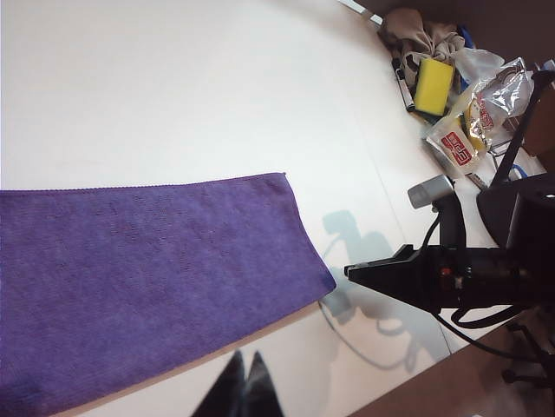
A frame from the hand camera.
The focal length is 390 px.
Is the target, the cloth at (127, 282), left or right of where the fingers are? Answer in JSON.
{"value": "left"}
Tell me the along-axis distance from the gripper's tips to the cloth at (127, 282). (Unit: cm) Answer in JSON.
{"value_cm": 16.6}
